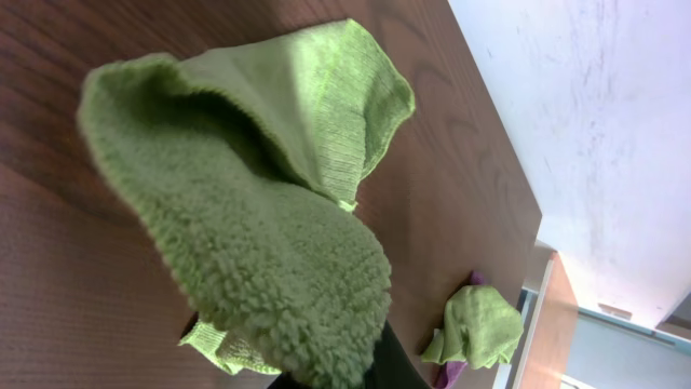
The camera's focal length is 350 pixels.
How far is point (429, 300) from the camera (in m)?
0.528
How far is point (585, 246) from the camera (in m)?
1.117
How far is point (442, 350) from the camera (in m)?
0.552
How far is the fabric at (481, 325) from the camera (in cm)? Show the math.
Actual size: about 13.2 cm
Edges: (464, 361), (497, 292)
Apparent size = sqrt((497 - 464)^2 + (361 - 292)^2) = 76 px
Distance = focal length * actual size / apparent size = 350 * 13.2 / 76 = 60.8 cm
